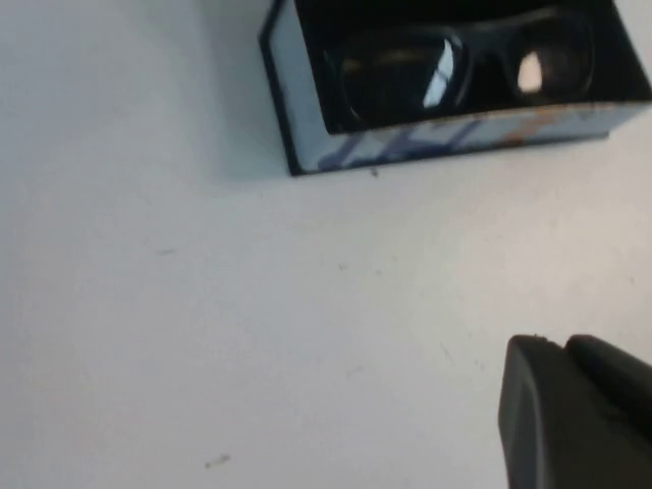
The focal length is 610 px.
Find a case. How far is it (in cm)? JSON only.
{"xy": [448, 138], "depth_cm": 25.8}
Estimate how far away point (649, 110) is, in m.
0.307
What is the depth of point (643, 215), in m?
0.289
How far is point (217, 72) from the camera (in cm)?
25.7
